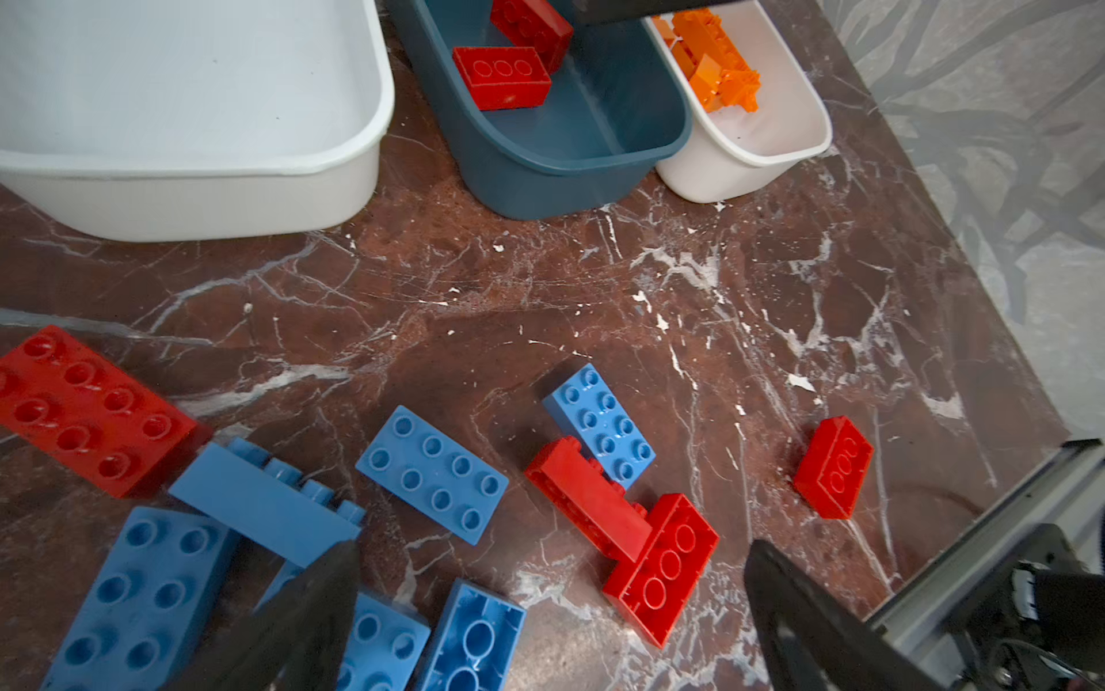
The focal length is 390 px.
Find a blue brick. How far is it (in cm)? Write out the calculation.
Pixel: (416, 462)
Endpoints: (376, 435), (491, 514)
Apparent size = √((491 − 376)² + (514 − 435)²) = 140 px
Real size ≈ 6.3 cm
Distance = focal length × real size / apparent size = 390 × 6.3 / 140 = 17.6 cm
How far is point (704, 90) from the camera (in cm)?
32.0
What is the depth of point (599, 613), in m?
0.205
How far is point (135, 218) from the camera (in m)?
0.162
